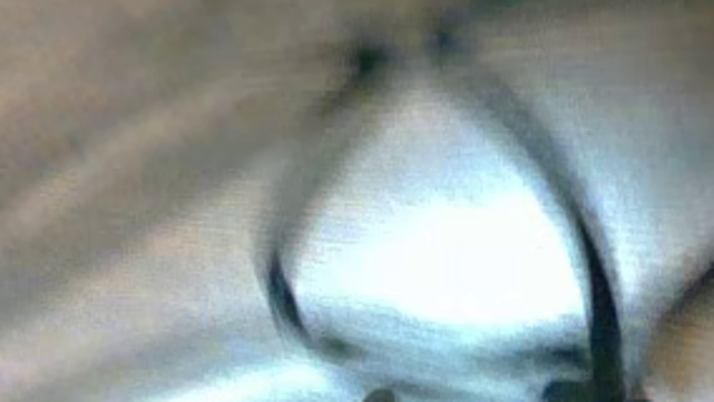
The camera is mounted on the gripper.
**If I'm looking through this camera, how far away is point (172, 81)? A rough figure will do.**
Point (172, 81) is at a depth of 27 cm.

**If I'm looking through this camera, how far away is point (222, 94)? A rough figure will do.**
Point (222, 94) is at a depth of 25 cm.

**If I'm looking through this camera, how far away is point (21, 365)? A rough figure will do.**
Point (21, 365) is at a depth of 55 cm.

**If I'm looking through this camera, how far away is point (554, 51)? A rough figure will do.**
Point (554, 51) is at a depth of 15 cm.

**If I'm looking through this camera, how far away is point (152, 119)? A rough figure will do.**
Point (152, 119) is at a depth of 29 cm.

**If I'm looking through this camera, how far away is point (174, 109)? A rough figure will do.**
Point (174, 109) is at a depth of 28 cm.

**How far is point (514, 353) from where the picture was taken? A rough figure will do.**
In camera coordinates, point (514, 353) has a depth of 19 cm.

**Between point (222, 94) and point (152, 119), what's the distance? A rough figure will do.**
A string stretched from point (222, 94) to point (152, 119) would measure 5 cm.

